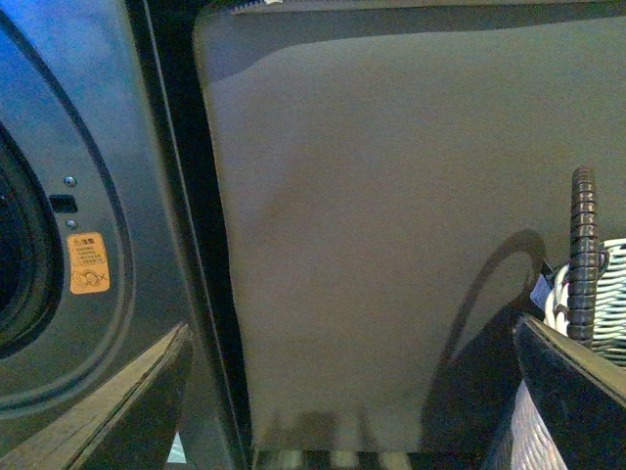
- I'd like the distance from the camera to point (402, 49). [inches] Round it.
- 10in.
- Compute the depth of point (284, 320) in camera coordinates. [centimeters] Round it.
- 38cm.
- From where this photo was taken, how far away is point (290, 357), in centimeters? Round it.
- 40cm.
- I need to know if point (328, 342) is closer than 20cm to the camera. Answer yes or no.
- No.
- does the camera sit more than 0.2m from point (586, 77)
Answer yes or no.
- Yes.
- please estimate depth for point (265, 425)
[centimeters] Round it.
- 46cm.
